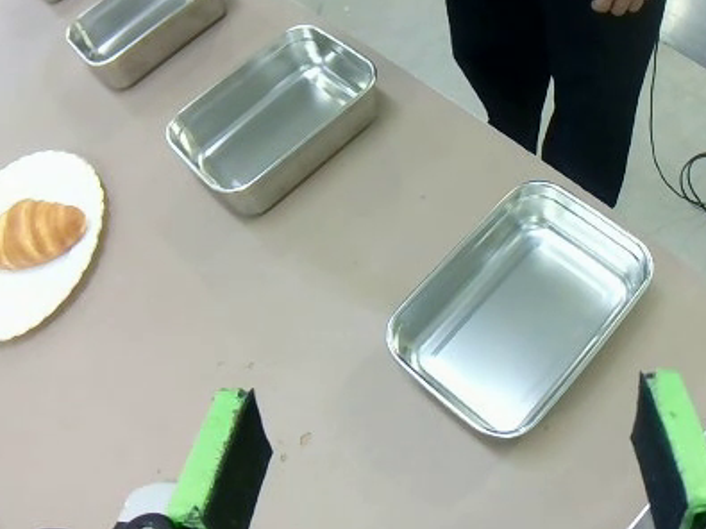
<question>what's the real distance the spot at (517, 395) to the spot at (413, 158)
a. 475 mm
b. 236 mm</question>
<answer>b</answer>
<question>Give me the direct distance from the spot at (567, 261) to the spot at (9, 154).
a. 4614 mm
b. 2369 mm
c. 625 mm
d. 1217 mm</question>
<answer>c</answer>
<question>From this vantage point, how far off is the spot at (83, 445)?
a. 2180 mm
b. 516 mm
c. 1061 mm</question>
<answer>b</answer>
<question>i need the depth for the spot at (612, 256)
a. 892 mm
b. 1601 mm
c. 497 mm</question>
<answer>c</answer>
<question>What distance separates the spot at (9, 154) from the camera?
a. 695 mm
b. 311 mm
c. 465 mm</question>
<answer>a</answer>
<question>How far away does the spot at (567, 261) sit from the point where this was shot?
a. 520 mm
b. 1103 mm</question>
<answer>a</answer>
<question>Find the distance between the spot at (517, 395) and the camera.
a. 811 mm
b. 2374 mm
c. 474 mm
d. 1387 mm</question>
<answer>c</answer>
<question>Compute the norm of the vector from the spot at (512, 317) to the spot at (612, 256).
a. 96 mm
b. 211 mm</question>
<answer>a</answer>
